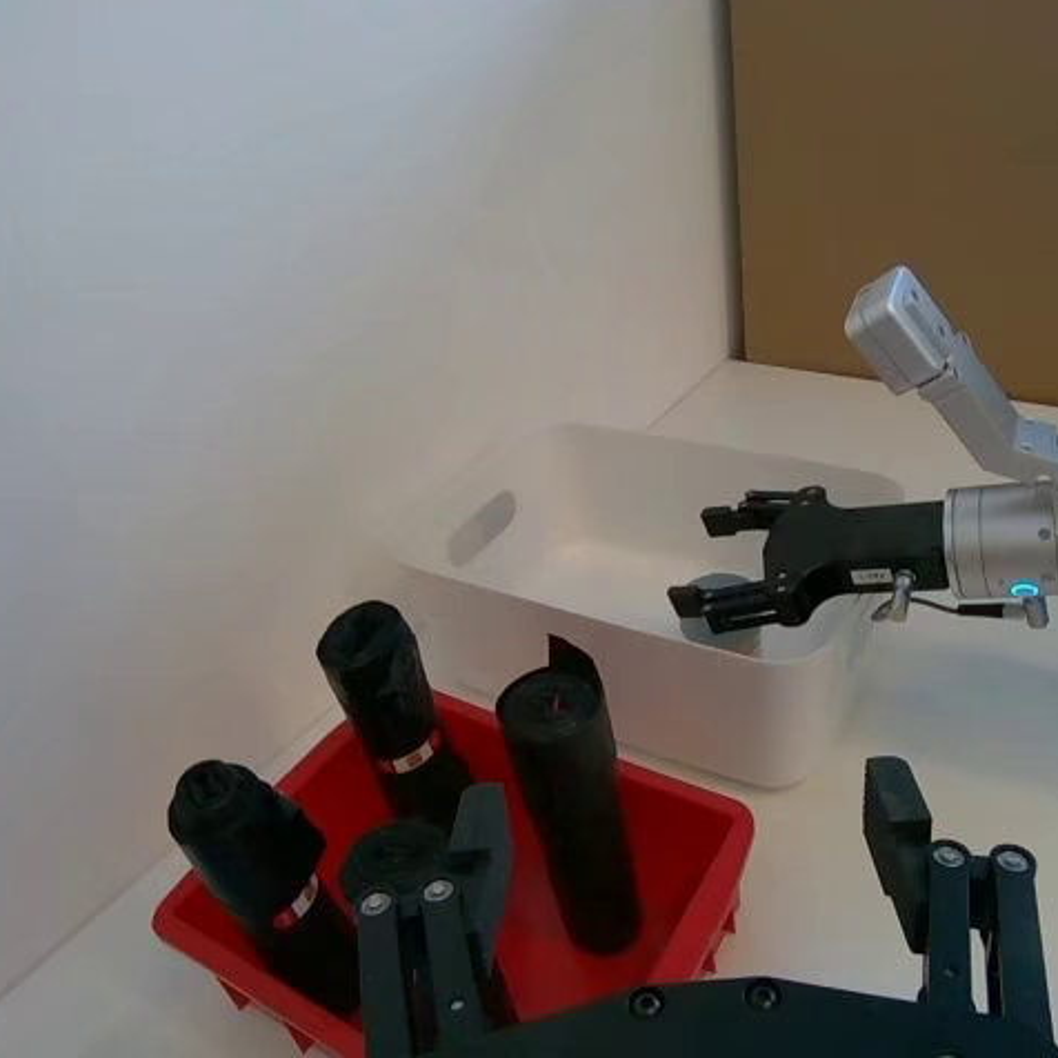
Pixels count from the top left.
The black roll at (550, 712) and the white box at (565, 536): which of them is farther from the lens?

The white box.

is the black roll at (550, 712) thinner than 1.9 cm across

No.

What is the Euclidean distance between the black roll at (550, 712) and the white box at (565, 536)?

Roughly 36.0 cm.

